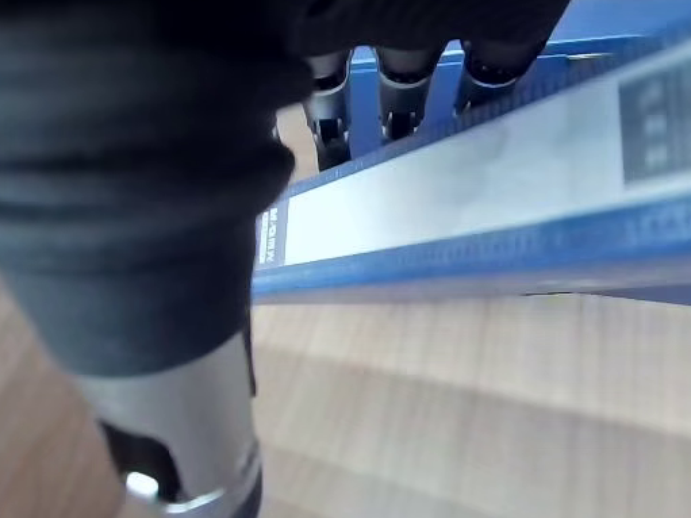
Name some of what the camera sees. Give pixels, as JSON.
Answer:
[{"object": "folder", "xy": [540, 200]}]

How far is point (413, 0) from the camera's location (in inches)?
2.73

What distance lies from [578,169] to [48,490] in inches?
15.32

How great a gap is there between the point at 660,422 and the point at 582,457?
0.050 m

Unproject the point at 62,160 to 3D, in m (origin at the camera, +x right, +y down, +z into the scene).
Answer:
(-0.031, -0.011, 0.046)

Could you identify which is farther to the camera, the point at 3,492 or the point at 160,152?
the point at 3,492

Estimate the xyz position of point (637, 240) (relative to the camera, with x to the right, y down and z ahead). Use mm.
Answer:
(61, -4, 85)

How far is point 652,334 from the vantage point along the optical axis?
0.263m

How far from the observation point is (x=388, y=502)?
0.265 metres

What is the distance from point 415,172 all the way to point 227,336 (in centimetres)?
8.4

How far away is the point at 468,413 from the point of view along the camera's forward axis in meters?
0.278

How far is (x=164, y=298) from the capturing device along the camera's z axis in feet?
0.187

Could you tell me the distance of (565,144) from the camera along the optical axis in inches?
3.77

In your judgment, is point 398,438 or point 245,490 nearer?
point 245,490

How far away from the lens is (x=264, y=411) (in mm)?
327

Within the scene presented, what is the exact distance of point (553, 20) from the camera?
0.256ft

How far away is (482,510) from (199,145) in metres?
0.278

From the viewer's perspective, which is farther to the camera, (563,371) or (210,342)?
(563,371)
